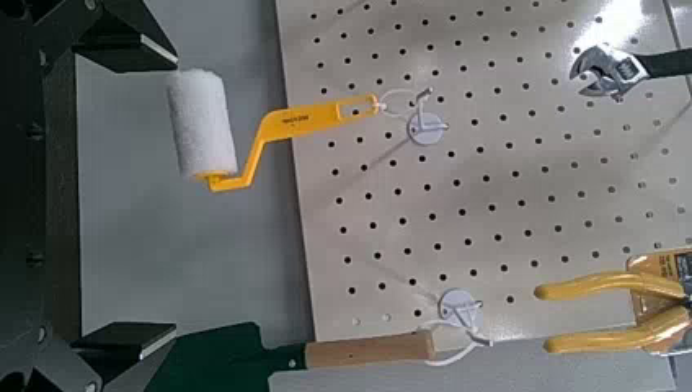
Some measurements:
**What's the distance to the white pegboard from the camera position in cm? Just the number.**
34.0

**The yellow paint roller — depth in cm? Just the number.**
26.0

